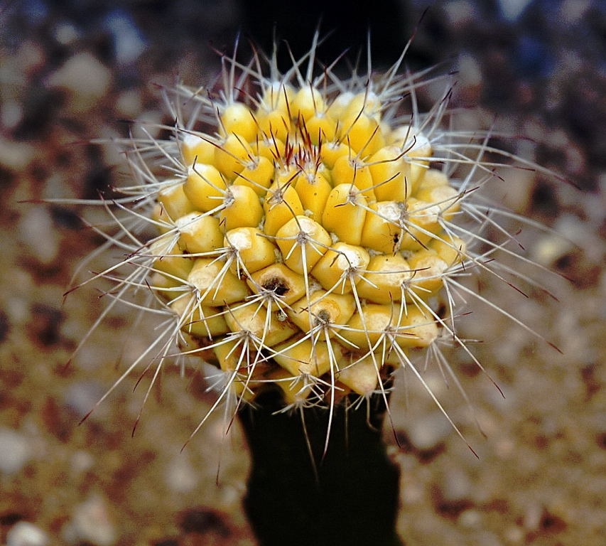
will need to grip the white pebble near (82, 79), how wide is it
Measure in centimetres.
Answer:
1.3 cm.
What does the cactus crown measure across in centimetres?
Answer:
5.5 cm.
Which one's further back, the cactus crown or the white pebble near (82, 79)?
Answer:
The white pebble.
